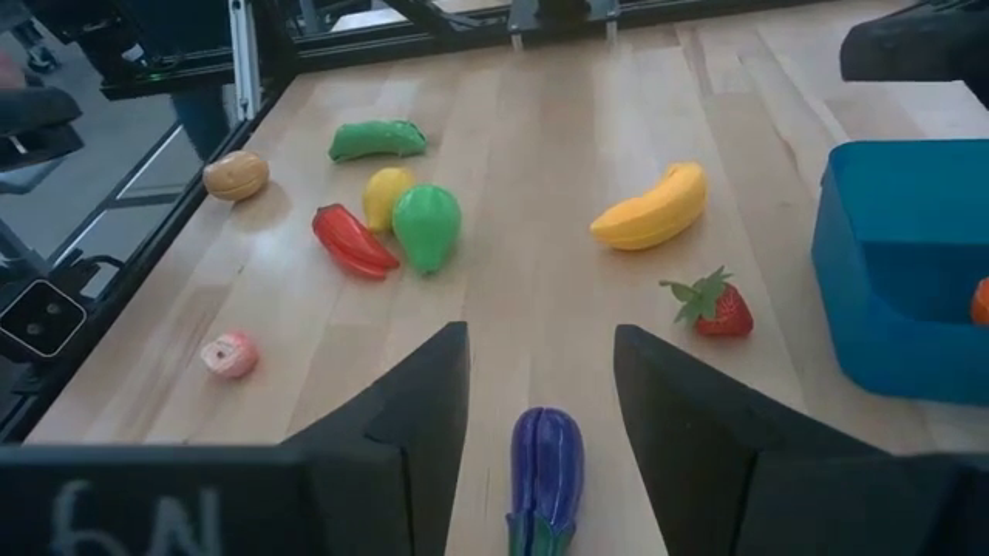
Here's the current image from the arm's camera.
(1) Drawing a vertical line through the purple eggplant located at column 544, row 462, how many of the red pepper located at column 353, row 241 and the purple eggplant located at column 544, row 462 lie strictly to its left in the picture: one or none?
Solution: one
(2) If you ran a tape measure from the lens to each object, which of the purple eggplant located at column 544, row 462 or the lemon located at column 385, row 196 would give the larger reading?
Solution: the lemon
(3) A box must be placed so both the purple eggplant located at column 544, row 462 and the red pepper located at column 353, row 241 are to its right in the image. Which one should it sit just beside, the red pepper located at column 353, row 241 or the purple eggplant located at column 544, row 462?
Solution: the red pepper
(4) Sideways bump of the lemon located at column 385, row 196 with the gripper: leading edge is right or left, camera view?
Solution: left
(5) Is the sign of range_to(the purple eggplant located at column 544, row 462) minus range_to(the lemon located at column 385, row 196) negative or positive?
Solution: negative
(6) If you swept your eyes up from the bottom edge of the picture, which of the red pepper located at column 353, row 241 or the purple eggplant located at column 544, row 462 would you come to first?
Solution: the purple eggplant
